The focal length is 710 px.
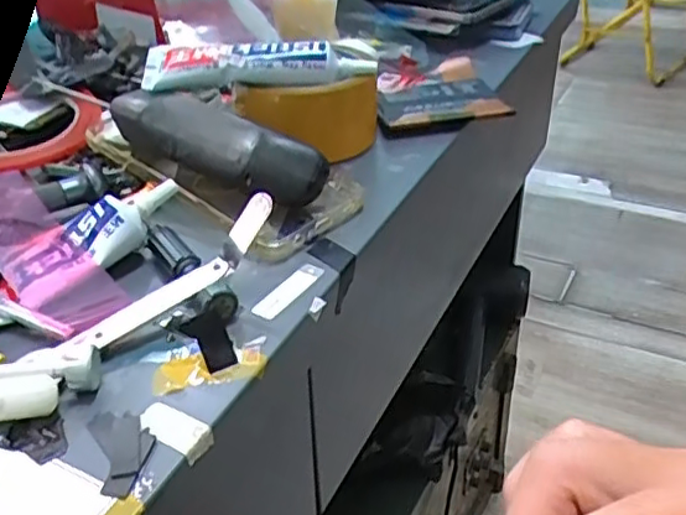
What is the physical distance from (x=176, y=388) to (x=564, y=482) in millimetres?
161

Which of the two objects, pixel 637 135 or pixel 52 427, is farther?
pixel 637 135

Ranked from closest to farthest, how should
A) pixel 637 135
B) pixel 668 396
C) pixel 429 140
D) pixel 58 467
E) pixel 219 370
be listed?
pixel 58 467, pixel 219 370, pixel 429 140, pixel 668 396, pixel 637 135

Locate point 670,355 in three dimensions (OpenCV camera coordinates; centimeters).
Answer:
(63.4, 19.0, 136.9)

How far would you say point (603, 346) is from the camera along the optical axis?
4.611 ft

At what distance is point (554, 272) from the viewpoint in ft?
5.37

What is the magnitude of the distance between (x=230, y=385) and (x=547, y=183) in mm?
1927

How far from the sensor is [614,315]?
4.917 ft

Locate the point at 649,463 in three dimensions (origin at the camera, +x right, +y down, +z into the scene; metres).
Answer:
(0.085, 0.057, 0.195)

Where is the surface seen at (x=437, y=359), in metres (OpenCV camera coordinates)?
(0.114, 0.123, 0.854)

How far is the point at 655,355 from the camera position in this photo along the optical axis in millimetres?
1371

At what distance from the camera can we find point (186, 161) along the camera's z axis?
0.41m

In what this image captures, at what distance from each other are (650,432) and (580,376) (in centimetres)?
15.8

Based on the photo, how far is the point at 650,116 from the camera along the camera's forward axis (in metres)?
2.64

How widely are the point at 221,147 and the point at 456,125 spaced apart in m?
0.17

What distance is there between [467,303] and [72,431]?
66.4 centimetres

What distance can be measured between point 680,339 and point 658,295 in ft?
0.48

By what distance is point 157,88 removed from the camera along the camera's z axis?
0.42 metres

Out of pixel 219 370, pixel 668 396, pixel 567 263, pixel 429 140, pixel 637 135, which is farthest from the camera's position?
pixel 637 135

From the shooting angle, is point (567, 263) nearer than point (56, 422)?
No

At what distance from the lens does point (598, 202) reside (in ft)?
6.48

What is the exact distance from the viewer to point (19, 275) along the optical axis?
33.9 cm

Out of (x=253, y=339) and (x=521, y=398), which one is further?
(x=521, y=398)
